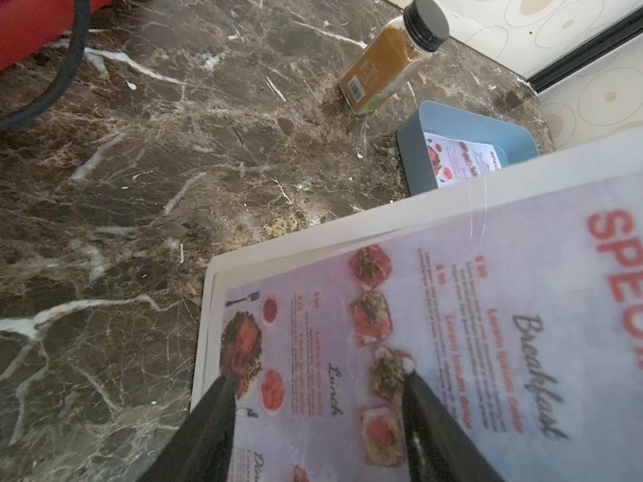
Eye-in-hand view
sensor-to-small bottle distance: 26.4 centimeters
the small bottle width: 4.6 centimeters
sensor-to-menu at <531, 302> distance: 7.8 centimeters
